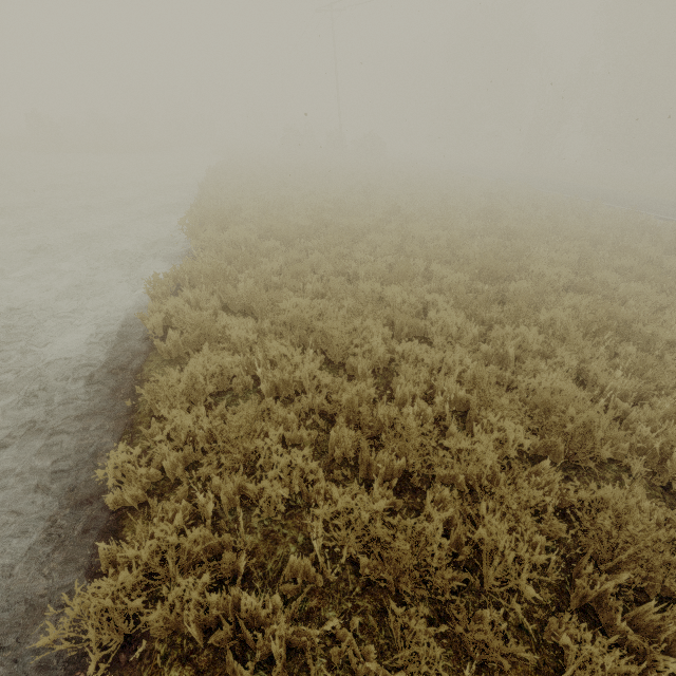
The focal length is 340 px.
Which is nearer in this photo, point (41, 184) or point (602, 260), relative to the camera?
point (602, 260)

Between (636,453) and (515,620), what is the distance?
100 inches

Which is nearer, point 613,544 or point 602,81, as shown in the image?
point 613,544

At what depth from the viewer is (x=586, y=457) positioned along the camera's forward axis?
3652mm

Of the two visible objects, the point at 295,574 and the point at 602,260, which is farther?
the point at 602,260

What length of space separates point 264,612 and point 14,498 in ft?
8.84

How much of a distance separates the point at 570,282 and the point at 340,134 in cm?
3444

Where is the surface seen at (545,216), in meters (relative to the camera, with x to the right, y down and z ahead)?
(8.75, -5.14, 14.25)

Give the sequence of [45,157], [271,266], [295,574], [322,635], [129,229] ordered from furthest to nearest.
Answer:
[45,157], [129,229], [271,266], [295,574], [322,635]

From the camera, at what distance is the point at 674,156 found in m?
28.5

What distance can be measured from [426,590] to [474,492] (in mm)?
1088

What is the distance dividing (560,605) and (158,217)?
14376mm

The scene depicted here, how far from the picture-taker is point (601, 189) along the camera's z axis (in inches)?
900

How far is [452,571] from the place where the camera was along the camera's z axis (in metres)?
2.73

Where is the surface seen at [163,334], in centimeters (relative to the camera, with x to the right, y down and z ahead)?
(-284, -6, 548)

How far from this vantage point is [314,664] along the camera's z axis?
2209mm

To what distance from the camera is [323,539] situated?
2.89m

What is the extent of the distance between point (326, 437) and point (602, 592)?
2578mm

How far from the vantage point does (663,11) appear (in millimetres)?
29984

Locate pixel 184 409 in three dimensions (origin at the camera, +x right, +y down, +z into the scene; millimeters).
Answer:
(-1667, 773, 3666)

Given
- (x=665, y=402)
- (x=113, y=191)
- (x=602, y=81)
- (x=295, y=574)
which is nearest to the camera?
(x=295, y=574)
